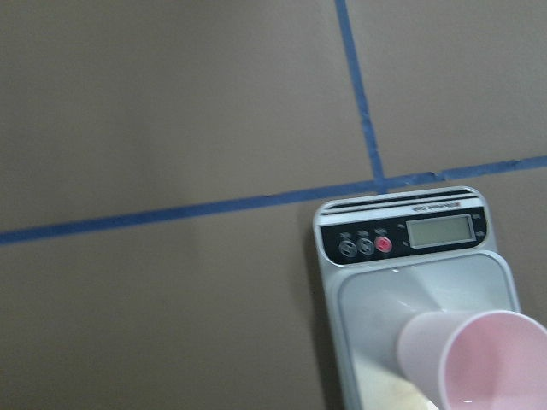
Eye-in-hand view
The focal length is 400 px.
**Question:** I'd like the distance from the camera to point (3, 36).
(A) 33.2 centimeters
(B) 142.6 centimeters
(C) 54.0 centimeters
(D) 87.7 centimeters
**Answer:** (A)

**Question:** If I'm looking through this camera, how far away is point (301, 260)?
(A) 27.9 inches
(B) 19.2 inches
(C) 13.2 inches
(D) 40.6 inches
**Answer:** (C)

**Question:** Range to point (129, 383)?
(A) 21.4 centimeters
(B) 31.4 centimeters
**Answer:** (B)

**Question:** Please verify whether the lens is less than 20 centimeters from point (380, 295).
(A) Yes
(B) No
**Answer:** (B)

